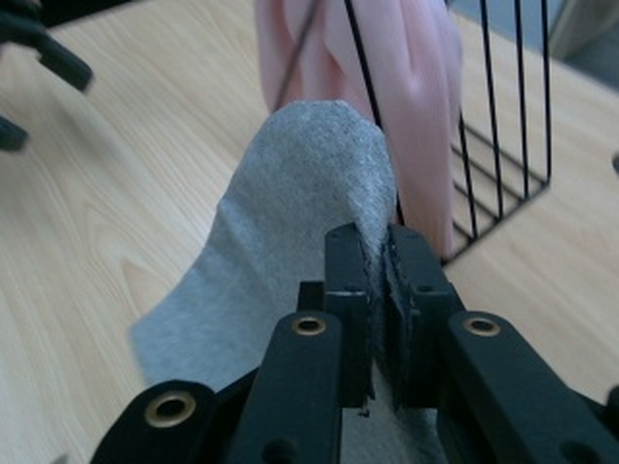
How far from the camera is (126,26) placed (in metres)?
0.507

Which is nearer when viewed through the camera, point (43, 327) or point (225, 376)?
point (225, 376)

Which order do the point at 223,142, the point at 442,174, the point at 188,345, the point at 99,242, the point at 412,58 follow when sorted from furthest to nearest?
the point at 223,142 > the point at 99,242 > the point at 188,345 > the point at 442,174 > the point at 412,58

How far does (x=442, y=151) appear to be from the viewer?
0.228m

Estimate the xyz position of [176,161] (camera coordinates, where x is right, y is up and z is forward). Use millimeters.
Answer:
(-114, 61, 372)

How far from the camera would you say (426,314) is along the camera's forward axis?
0.074 m

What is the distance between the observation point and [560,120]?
0.386 m

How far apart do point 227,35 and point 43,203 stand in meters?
0.273

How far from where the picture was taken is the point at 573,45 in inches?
54.89

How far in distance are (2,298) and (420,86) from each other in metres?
0.306

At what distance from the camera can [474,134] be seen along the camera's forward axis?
377 millimetres

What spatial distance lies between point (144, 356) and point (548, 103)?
0.334 m

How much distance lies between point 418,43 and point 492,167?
195 millimetres

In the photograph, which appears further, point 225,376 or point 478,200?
point 478,200

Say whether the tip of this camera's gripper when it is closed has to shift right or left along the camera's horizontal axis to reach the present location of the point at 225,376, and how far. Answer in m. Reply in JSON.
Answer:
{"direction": "left", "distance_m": 0.064}

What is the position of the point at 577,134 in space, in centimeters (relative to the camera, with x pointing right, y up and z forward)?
(25.0, 9.1, 37.5)

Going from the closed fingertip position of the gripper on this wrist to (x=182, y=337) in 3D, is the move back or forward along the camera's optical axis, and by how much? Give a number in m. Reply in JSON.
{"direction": "forward", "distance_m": 0.155}

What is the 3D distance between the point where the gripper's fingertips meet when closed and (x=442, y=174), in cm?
14.8

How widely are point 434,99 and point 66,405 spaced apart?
270mm

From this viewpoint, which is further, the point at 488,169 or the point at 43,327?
the point at 488,169

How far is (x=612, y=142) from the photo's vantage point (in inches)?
14.49

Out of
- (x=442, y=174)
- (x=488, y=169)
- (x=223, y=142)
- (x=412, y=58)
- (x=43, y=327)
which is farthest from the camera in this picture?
(x=223, y=142)

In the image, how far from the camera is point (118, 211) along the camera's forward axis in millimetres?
342

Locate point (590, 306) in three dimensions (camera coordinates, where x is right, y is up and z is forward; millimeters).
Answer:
(194, -51, 276)

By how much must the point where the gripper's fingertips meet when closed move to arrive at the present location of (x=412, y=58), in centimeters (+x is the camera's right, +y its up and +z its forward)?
(3.3, 8.8, 8.4)

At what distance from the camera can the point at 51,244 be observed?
32.6 centimetres

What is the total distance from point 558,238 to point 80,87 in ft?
1.312
